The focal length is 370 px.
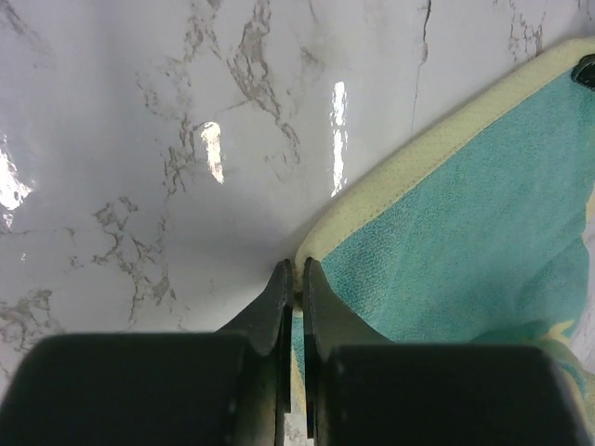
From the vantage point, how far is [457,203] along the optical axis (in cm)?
18.8

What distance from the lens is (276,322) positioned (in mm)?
86

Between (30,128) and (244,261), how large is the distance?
0.079 meters

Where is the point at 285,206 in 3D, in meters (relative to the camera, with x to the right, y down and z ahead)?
(-0.007, -0.007, 0.141)

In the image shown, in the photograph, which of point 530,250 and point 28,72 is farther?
point 530,250

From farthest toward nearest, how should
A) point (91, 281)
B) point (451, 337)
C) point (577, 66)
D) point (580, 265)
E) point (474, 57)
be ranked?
1. point (580, 265)
2. point (451, 337)
3. point (577, 66)
4. point (474, 57)
5. point (91, 281)

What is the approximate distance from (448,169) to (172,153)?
0.127m

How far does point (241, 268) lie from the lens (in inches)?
5.59

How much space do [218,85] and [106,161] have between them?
40mm

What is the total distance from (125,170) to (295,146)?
0.188 ft

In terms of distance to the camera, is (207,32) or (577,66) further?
(577,66)

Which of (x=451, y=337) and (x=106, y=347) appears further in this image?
(x=451, y=337)

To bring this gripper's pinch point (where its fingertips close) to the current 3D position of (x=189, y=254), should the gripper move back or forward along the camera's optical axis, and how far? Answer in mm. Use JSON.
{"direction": "back", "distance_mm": 20}

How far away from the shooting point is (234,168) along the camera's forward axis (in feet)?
0.412

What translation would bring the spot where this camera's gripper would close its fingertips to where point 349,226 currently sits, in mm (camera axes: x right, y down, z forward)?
(22, -18, 9)

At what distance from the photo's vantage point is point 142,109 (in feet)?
0.345

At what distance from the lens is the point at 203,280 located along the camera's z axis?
136 mm

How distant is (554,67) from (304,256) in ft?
0.530

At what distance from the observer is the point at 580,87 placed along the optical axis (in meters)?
0.202

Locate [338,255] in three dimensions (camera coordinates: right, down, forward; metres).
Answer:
(0.016, 0.014, 0.161)

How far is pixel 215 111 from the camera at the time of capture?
11.5cm

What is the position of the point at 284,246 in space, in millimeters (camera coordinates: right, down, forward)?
(-8, 9, 148)

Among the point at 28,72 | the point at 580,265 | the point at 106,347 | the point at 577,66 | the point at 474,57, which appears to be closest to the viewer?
the point at 106,347

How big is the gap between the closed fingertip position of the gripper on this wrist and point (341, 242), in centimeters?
2.4

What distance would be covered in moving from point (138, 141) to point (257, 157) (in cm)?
3.8

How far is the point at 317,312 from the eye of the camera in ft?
0.304

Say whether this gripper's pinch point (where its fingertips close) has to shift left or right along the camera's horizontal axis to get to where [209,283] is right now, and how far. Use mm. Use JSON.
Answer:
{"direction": "left", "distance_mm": 34}
